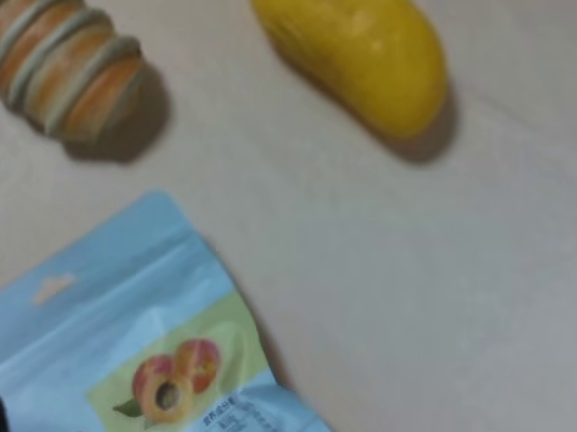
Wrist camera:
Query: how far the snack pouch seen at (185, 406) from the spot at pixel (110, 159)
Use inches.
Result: roughly 5.0 inches
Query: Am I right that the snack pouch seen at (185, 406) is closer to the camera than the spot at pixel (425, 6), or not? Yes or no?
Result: yes
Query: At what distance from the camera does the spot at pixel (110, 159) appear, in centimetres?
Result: 37.3 centimetres from the camera.
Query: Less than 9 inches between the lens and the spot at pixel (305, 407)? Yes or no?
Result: no
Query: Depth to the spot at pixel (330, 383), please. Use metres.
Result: Approximately 0.357 metres.
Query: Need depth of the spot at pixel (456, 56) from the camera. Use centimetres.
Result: It's 40.0 centimetres away.
